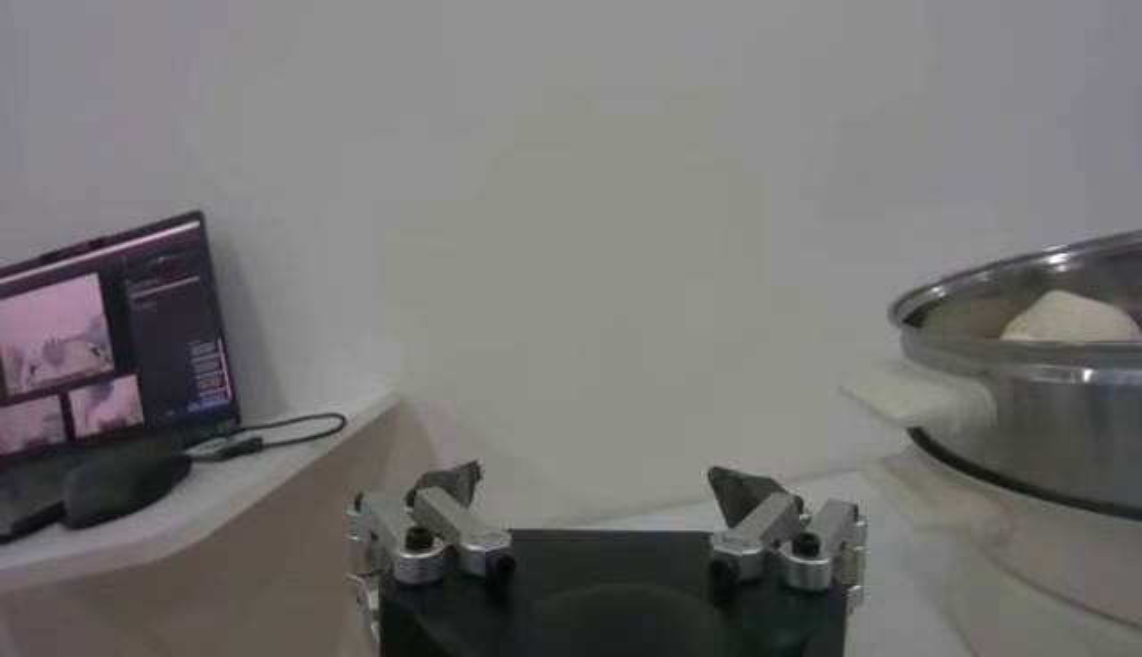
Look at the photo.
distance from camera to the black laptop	27.5 inches
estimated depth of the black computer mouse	16.4 inches
